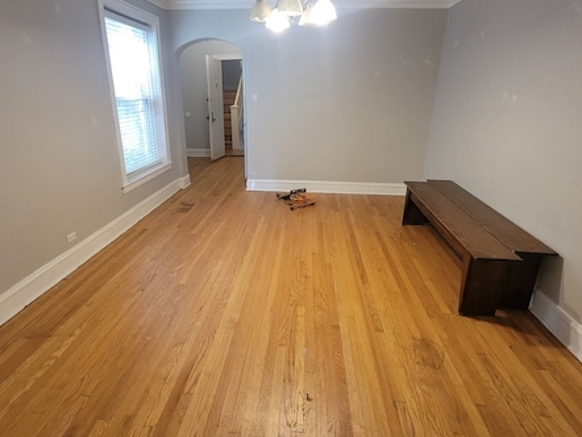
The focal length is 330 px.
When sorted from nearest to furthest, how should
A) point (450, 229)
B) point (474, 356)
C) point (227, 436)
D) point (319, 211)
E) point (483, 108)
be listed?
1. point (227, 436)
2. point (474, 356)
3. point (450, 229)
4. point (483, 108)
5. point (319, 211)

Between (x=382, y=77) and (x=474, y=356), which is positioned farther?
(x=382, y=77)

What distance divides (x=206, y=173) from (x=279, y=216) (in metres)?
2.54

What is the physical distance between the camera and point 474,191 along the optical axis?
322cm

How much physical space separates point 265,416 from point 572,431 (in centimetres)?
134

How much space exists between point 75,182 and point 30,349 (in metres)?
1.33

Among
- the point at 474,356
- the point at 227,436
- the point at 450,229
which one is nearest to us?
the point at 227,436

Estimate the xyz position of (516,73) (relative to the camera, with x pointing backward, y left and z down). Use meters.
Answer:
(-2.55, -1.71, -1.11)

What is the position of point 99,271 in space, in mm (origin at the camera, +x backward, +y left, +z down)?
(-2656, 1535, 422)

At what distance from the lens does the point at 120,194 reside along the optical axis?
3.33 m

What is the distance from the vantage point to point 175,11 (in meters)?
4.13

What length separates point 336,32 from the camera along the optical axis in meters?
4.14

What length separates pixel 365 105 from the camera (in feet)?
14.5

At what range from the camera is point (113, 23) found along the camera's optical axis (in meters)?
3.17

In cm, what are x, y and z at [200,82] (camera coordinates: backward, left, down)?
(-676, 185, -279)

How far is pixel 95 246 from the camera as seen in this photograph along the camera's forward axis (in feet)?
9.61

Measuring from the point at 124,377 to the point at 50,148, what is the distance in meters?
1.73

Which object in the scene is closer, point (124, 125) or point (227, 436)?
point (227, 436)

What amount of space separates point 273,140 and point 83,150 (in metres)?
2.46

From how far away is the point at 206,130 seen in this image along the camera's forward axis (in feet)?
23.1

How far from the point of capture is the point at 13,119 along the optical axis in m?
2.06

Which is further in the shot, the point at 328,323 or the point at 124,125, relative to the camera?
the point at 124,125

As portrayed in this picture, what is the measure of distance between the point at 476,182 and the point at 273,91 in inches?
106
